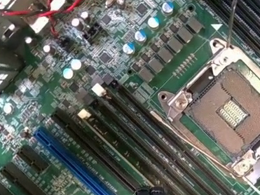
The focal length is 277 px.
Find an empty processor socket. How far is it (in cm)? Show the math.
Location: (231, 109)
Endpoints: (207, 87), (258, 139)
Apparent size = sqrt((258 - 207)^2 + (139 - 87)^2) = 73 px
Physical size ≈ 5.7 cm
Distance = focal length * physical size / apparent size = 277 * 5.7 / 73 = 21.6 cm
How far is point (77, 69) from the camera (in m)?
0.208
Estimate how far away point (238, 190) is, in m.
0.219
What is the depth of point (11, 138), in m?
0.223
